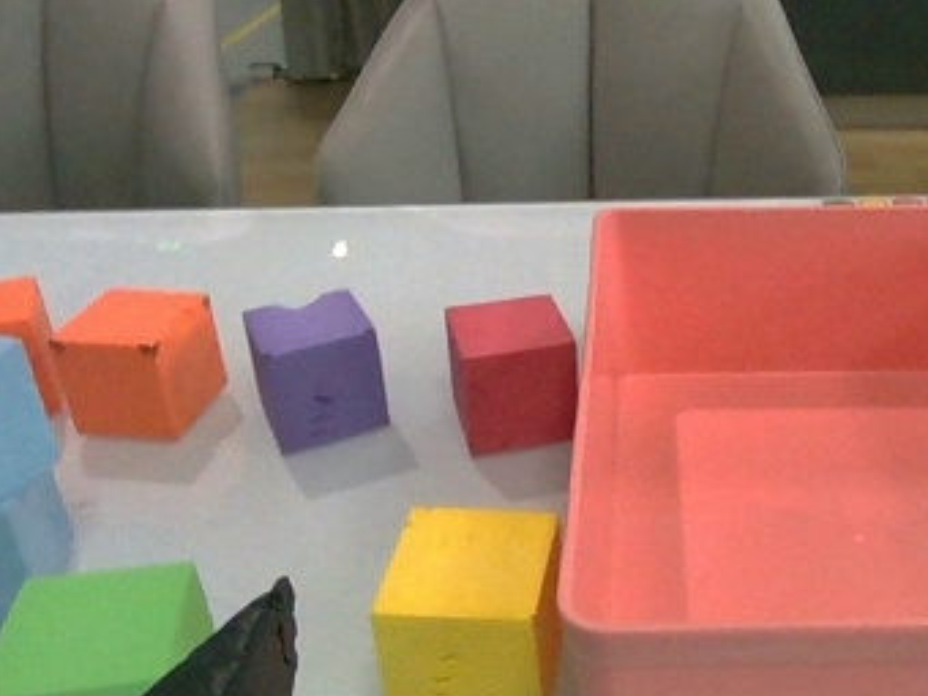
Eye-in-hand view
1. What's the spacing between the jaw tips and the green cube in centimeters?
34.1 cm
